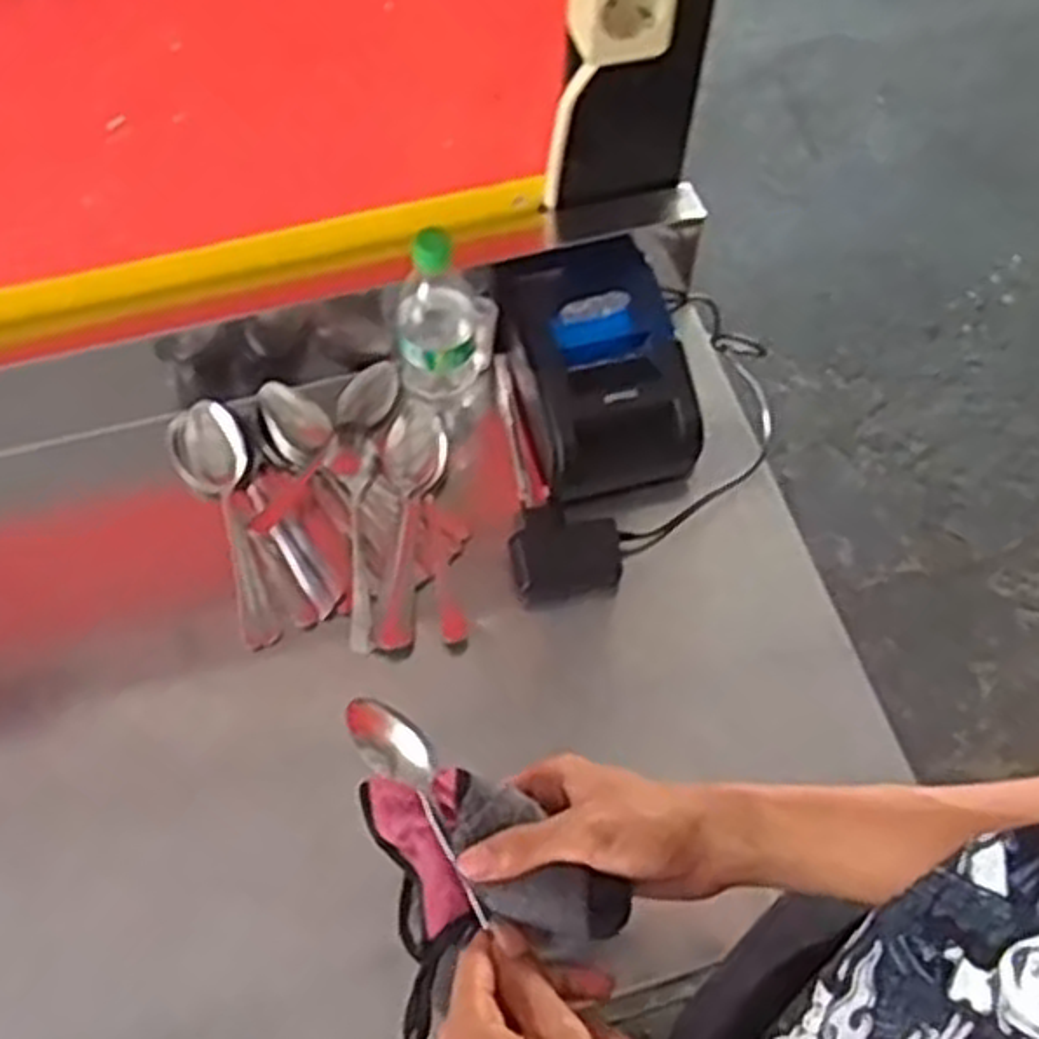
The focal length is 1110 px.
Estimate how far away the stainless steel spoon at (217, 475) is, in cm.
77.5
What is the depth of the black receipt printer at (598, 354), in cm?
80.1
